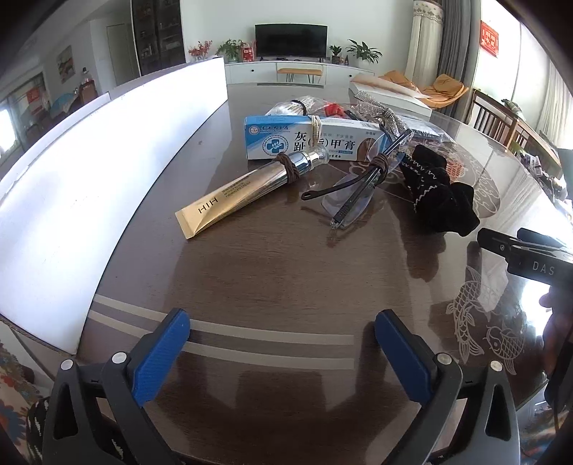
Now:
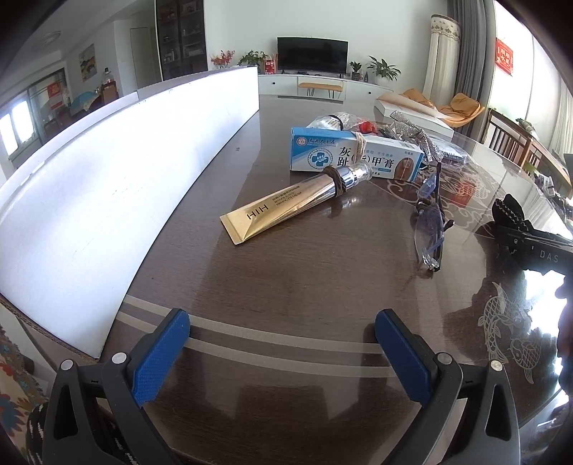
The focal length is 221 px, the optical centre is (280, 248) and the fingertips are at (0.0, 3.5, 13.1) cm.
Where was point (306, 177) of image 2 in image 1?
[259, 165]
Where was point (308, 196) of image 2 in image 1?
[258, 186]
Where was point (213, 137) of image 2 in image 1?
[173, 133]
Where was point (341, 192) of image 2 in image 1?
[294, 178]
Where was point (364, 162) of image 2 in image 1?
[322, 146]
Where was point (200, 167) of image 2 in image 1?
[161, 164]
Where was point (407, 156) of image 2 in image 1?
[369, 137]
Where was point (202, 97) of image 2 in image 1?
[162, 96]
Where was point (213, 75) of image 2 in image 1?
[173, 72]
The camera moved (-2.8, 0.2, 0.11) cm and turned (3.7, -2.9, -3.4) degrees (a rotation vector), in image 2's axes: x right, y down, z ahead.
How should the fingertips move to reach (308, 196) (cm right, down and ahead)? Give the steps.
Same point in image 1: (258, 186)
Lens distortion: small
Without the rotation = (258, 186) rotated by (-3.7, 2.9, 3.4) degrees = (273, 200)
Disparity in x = 273 - 308 = -35 px
Pixels from centre = 273 - 280 = -7 px
Depth = (focal length * move right - pixels from centre * move ahead) / disparity = (221 * (-2.8) - (-7) * 0.11) / (-35) = (-618.8 - (-0.77)) / (-35) = -618.03 / (-35) = 17.7 cm
Right of the camera = (x - centre x) * depth / focal length = (308 - 280) * 17.7 / 221 = 2.2 cm
Down from the camera = (y - centre y) * depth / focal length = (196 - 248) * 17.7 / 221 = -4.2 cm
Offset = (right, down, depth) - fingertips = (2.2, -4.2, 17.7) - (0.0, 3.5, 13.1) = (2.2, -7.7, 4.6) cm
Between the fingers? no
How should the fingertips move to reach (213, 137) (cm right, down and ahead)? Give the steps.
Same point in image 1: (173, 133)
Lens distortion: too large to triangulate
Depth ~ 23.2 cm
Right of the camera ~ -7.9 cm
Down from the camera ~ -13.2 cm
Offset = (right, down, depth) - fingertips = (-7.9, -13.2, 23.2) - (0.0, 3.5, 13.1) = (-7.9, -16.7, 10.1) cm
Between the fingers? no
